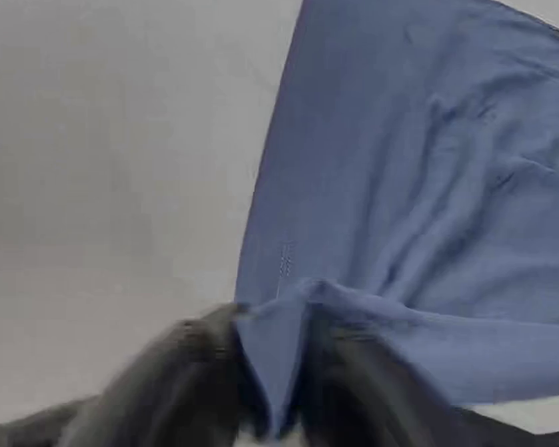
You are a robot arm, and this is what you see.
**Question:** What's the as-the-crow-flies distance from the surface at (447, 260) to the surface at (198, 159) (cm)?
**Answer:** 12.0

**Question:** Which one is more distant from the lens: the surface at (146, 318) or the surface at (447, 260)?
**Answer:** surface at (447, 260)

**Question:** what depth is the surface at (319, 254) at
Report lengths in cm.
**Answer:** 15.0

